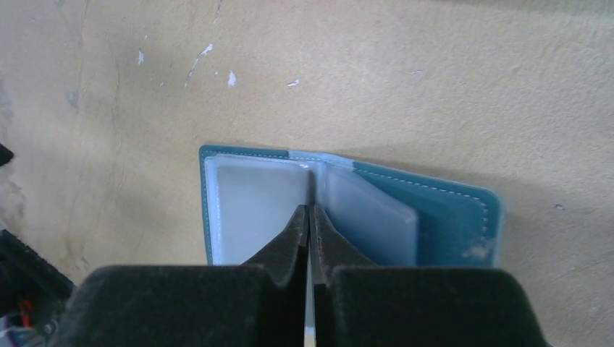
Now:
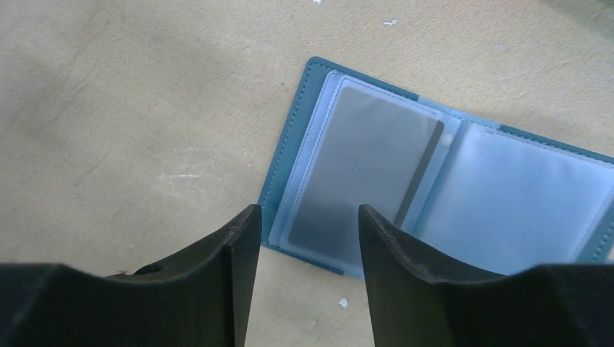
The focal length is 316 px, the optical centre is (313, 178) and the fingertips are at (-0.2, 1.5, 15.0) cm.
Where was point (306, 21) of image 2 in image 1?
[229, 103]
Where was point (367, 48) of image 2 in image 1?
[281, 114]
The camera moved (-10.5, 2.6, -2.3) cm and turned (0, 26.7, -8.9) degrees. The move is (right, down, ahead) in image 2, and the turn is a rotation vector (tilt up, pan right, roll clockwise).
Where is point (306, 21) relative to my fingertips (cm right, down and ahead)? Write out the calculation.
Match in image 1: (229, 103)
Lens distortion: small
With the camera's turn undone = (229, 103) rotated by (0, -26.7, 8.9) degrees = (52, 53)
Parallax in x = 52 - 306 = -254 px
Pixels from centre = 52 - 313 = -261 px
Depth = (focal length * move right - pixels from centre * move ahead) / parallax = (316 * (-10.5) - (-261) * (-2.3)) / (-254) = (-3318 - 600.3) / (-254) = -3918.3 / (-254) = 15.4 cm
Right of the camera: about -0.3 cm
Down from the camera: about -7.8 cm
Offset = (right, down, depth) - fingertips = (-0.3, -7.8, 15.4) - (-0.2, 1.5, 15.0) = (-0.1, -9.3, 0.4) cm
If I closed now, would that point be between the fingertips? no
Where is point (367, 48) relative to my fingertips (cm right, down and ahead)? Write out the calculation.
Match in image 1: (281, 114)
Lens distortion: small
With the camera's turn undone = (281, 114) rotated by (0, -26.7, 8.9) degrees = (126, 85)
Parallax in x = 126 - 367 = -241 px
Pixels from centre = 126 - 313 = -187 px
Depth = (focal length * move right - pixels from centre * move ahead) / parallax = (316 * (-10.5) - (-187) * (-2.3)) / (-241) = (-3318 - 430.1) / (-241) = -3748.1 / (-241) = 15.6 cm
Right of the camera = (x - centre x) * depth / focal length = (367 - 313) * 15.6 / 316 = 2.7 cm
Down from the camera = (y - centre y) * depth / focal length = (48 - 178) * 15.6 / 316 = -6.4 cm
Offset = (right, down, depth) - fingertips = (2.7, -6.4, 15.6) - (-0.2, 1.5, 15.0) = (2.9, -7.9, 0.6) cm
If I closed now, would that point be between the fingertips? no
